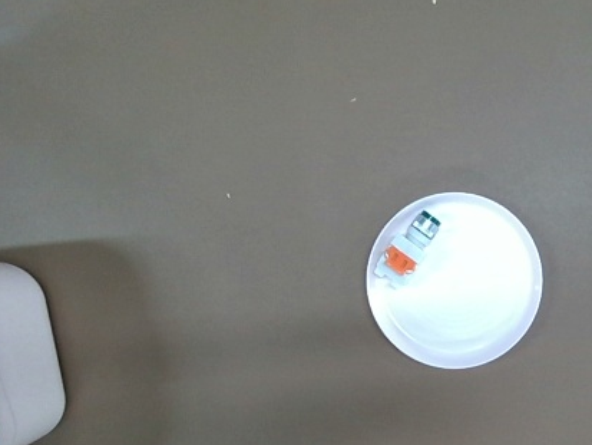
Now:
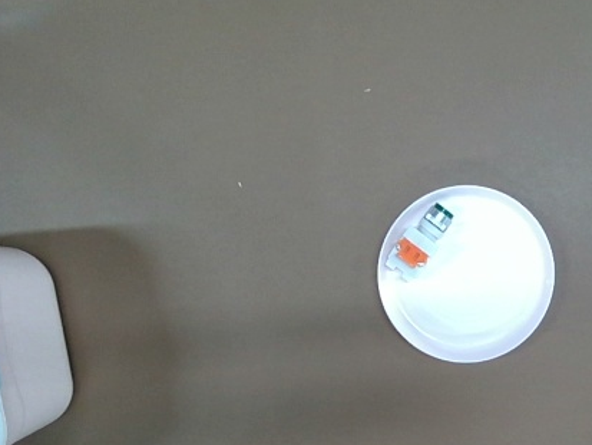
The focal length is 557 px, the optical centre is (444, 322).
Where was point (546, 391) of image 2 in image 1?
[537, 395]
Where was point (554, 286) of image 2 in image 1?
[542, 291]
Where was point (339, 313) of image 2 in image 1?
[329, 322]
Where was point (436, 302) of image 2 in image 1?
[425, 308]
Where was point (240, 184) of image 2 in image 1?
[228, 195]
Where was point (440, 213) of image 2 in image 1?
[427, 220]
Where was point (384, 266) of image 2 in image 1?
[373, 274]
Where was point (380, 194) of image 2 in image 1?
[368, 202]
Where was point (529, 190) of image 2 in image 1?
[516, 195]
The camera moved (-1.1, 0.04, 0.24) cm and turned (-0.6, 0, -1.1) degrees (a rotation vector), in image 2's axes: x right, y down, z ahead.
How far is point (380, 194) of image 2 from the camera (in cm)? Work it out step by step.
Match in image 1: (368, 202)
Lens distortion: small
Without the rotation = (368, 202) rotated by (0.6, 0, 1.1) degrees = (370, 194)
Shift in x = 370 - 380 = -10 px
Pixels from centre = 370 - 444 = -74 px
Depth = (focal length * move right - pixels from centre * move ahead) / shift = (557 * (-1.1) - (-74) * 0.24) / (-10) = (-612.7 - (-17.76)) / (-10) = -594.94 / (-10) = 59.5 cm
